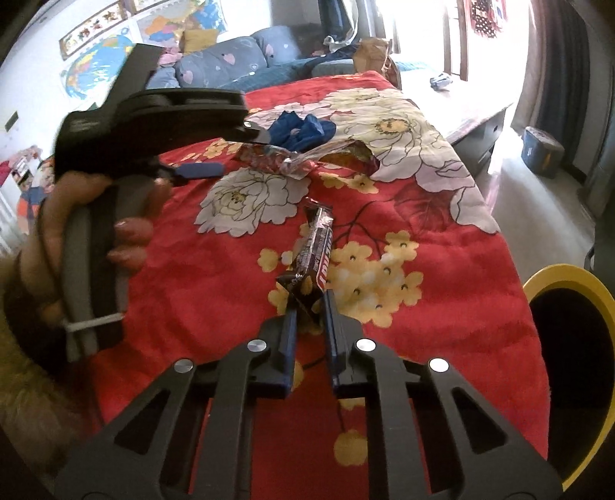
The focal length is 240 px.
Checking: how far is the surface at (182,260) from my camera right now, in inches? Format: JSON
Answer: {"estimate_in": 6.5}
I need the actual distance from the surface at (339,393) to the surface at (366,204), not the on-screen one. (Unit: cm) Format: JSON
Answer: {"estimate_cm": 12.8}
